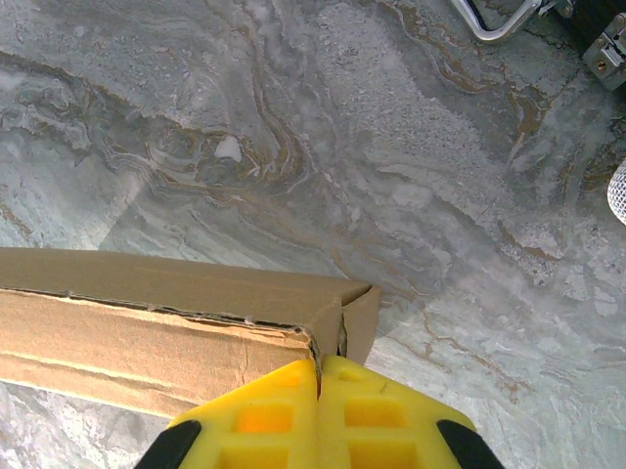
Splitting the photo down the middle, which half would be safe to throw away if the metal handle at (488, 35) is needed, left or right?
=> left
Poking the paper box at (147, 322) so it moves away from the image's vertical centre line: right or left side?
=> right
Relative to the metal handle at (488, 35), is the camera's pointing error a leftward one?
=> yes
